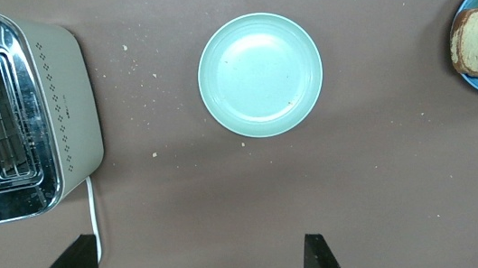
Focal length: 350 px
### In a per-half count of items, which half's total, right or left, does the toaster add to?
left

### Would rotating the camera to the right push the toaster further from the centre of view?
yes

